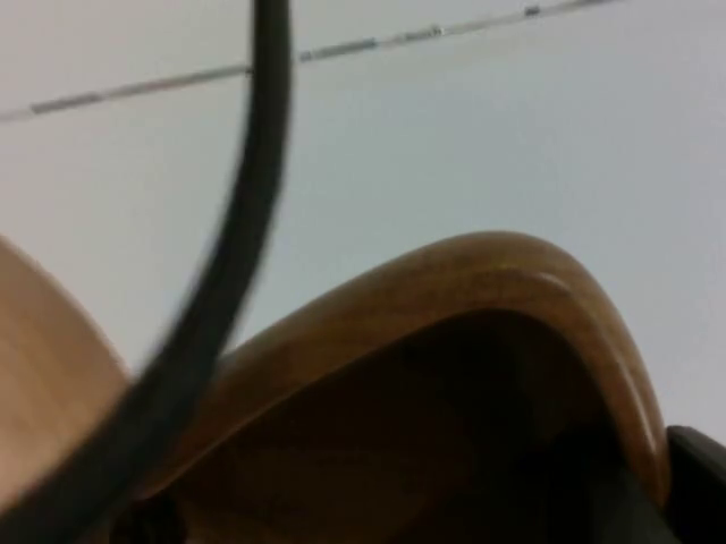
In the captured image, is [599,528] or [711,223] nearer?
[599,528]

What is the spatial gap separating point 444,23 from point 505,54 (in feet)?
0.111

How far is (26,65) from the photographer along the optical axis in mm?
374

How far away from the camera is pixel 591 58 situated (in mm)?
336

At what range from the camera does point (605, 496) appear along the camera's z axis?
0.304ft

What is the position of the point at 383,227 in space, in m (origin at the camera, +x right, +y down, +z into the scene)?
(0.012, -0.036, 0.383)

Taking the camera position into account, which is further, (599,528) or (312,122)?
(312,122)

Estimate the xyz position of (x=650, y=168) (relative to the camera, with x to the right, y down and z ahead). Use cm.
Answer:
(14.3, -6.2, 34.7)

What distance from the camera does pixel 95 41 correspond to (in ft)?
1.199

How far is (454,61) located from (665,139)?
0.361ft

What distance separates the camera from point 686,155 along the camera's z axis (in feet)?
1.119

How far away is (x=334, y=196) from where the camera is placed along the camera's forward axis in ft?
1.250

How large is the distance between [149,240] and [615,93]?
0.862ft

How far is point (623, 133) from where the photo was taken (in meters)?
0.344

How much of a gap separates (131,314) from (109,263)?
0.107 ft

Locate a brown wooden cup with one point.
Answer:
(454, 373)

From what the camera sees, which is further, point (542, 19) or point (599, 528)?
point (542, 19)

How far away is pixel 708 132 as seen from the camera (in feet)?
1.102
